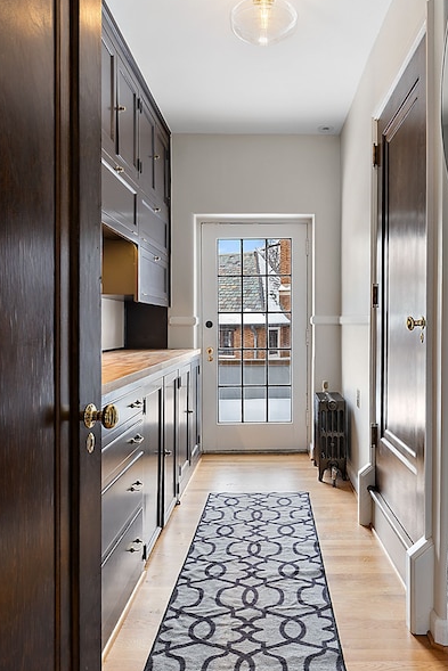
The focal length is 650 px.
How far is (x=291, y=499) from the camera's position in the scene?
12.0 ft

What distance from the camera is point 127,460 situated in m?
2.23

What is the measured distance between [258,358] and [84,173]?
378cm

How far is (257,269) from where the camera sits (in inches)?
198

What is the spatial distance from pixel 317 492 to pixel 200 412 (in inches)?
53.9

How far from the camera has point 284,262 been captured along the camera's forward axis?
16.4ft

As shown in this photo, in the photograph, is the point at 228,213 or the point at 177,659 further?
the point at 228,213

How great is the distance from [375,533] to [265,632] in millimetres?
1095

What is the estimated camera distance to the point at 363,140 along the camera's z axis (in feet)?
11.8

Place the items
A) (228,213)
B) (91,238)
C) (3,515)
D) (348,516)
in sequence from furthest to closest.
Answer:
(228,213) > (348,516) > (91,238) > (3,515)

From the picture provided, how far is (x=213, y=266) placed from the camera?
5.03 meters

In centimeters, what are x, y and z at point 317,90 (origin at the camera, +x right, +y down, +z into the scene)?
(56, -146, 382)

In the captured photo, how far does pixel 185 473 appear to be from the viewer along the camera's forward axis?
3866 mm

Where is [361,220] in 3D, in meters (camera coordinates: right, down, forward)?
(0.79, -0.66, 3.66)

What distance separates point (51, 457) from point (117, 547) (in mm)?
1048

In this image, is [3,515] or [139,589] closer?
[3,515]

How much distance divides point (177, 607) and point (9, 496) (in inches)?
58.8

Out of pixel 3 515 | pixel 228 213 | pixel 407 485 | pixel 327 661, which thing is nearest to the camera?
pixel 3 515

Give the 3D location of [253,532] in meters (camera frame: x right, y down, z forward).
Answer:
(0.15, 0.94, 3.11)

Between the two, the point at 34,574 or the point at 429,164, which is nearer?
the point at 34,574

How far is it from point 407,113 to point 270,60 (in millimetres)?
1185

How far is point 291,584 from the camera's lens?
2.47 m

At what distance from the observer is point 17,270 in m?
1.03
